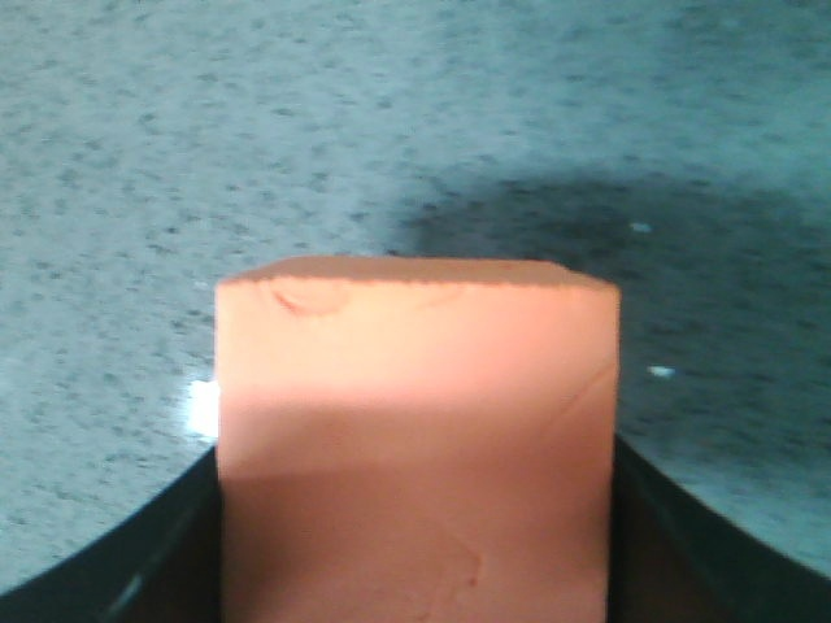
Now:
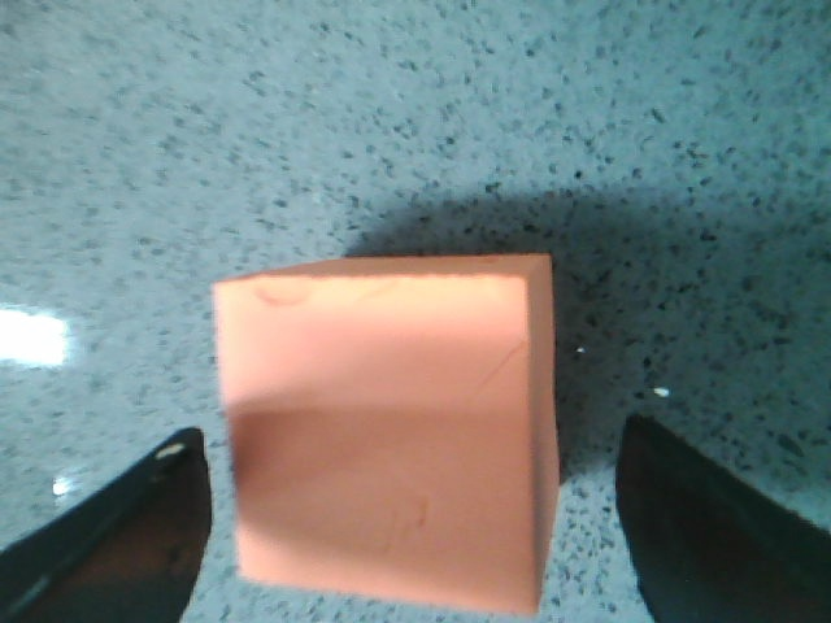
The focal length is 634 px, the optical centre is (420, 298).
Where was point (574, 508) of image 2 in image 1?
hidden
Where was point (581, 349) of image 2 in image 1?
hidden
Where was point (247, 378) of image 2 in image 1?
moved
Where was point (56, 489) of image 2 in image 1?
out of view
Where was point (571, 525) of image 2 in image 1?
hidden
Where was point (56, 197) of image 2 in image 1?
out of view
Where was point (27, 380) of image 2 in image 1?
out of view
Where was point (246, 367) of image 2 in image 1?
moved
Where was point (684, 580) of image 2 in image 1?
on the gripper
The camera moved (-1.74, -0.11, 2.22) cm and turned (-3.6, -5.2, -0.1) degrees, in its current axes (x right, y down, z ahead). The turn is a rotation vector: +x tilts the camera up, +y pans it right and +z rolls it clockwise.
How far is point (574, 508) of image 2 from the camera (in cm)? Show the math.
Same point in image 1: hidden, so can't triangulate
Estimated depth ≈ 15.1 cm
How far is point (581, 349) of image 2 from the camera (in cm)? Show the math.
Same point in image 1: hidden, so can't triangulate
Estimated depth ≈ 14.7 cm
